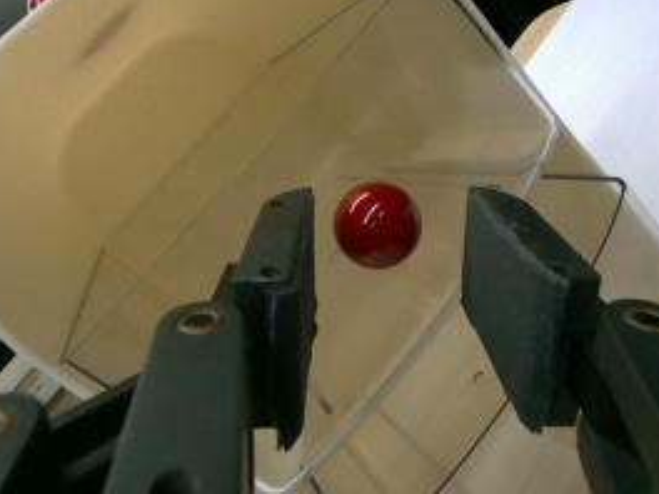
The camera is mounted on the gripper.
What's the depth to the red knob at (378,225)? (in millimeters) 93
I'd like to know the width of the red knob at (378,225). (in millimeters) 14
